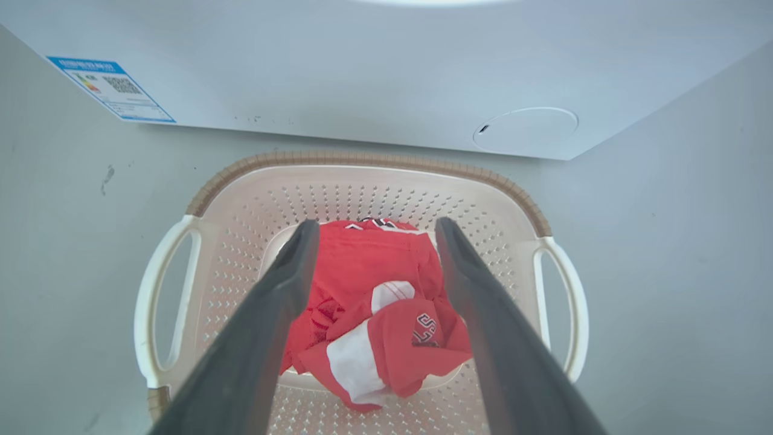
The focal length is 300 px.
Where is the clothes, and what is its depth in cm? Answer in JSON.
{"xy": [374, 272], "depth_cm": 29.9}
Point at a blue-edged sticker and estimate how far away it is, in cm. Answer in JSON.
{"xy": [112, 90], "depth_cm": 31.9}
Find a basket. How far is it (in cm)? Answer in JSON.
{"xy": [362, 158], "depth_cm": 25.9}
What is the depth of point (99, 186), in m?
0.39
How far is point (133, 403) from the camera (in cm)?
32.2
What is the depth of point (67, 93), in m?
0.42
